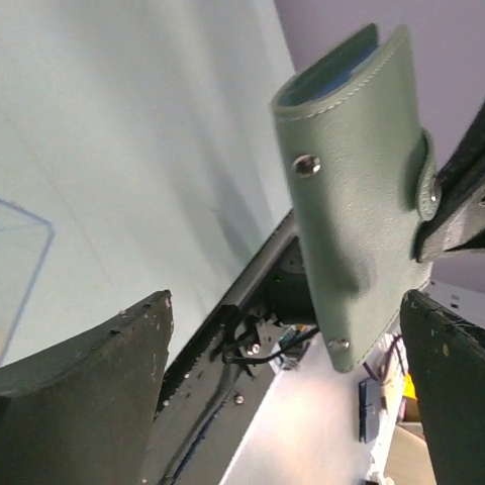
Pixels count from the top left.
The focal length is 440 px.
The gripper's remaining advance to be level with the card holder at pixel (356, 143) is 0.017m.
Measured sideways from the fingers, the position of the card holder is 0.020m to the right.
